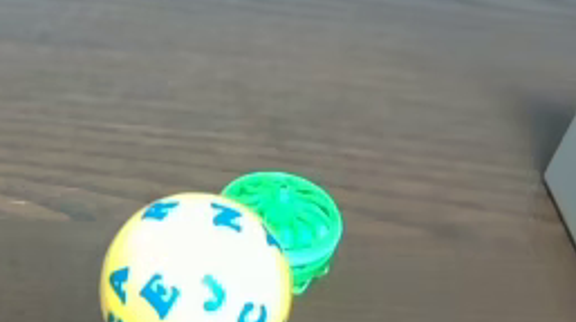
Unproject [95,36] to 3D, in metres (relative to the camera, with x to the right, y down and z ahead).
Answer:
(-0.114, -0.073, 0.425)

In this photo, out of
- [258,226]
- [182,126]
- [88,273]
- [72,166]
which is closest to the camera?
[258,226]

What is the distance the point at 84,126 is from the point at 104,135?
12mm

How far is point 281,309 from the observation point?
23.7 cm

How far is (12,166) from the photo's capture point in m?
0.329

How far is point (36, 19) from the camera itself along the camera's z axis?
432 mm

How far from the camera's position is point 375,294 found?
11.99 inches

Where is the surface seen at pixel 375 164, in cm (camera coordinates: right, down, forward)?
(4.1, 0.3, 37.1)

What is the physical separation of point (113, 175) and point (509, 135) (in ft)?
0.686

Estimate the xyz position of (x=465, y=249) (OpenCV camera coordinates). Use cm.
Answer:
(7.6, 4.0, 33.3)

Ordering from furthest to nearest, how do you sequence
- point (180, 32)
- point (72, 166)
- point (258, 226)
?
point (180, 32) > point (72, 166) > point (258, 226)

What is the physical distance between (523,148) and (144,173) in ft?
0.643

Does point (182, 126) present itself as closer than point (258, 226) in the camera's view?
No

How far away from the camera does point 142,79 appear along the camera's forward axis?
397 mm

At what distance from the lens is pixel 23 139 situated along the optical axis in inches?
13.56

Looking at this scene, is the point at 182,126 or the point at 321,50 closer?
the point at 182,126

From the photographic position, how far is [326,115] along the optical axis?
1.303ft

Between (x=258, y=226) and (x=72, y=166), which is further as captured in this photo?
(x=72, y=166)

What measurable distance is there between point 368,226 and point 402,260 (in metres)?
0.023

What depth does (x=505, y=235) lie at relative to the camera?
344 millimetres

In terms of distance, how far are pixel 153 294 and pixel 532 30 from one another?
0.363 metres

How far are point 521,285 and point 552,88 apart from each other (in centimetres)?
16.5

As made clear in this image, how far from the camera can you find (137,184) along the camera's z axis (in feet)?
1.091
